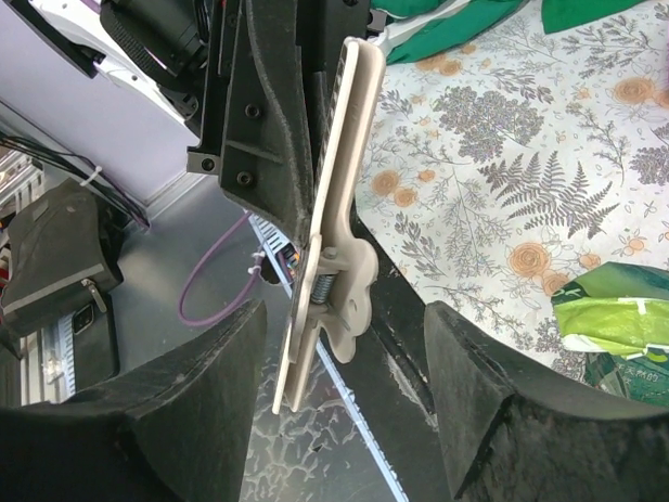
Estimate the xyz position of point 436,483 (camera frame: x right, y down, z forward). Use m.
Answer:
(0.092, 0.210, 0.417)

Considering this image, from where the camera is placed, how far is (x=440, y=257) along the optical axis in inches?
20.81

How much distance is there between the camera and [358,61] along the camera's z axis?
13.3 centimetres

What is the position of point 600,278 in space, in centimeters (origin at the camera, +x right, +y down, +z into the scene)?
(16.7, 1.7, 28.8)

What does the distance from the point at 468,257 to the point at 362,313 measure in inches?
15.41

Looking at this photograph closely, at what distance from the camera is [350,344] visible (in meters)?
0.155

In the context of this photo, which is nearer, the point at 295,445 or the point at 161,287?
the point at 295,445

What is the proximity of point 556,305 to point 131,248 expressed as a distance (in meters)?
0.703

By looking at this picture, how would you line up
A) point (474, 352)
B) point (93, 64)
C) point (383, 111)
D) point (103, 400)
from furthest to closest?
point (383, 111) → point (93, 64) → point (474, 352) → point (103, 400)

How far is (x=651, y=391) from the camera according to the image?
0.937ft

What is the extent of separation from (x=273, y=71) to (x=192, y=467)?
5.63 inches

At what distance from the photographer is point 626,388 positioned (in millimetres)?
303

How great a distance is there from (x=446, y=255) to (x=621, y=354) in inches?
11.10

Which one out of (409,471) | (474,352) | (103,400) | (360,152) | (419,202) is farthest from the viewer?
(419,202)

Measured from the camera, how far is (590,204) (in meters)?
0.480

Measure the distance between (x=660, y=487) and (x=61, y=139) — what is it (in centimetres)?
81.1

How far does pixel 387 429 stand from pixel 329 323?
1.110ft

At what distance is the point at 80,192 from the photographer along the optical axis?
0.780 m

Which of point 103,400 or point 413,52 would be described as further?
point 413,52

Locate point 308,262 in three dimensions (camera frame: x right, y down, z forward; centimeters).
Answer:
(-0.8, 0.4, 14.8)

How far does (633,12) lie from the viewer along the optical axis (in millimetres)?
569

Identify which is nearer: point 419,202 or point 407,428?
point 407,428

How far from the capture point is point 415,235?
0.557 metres
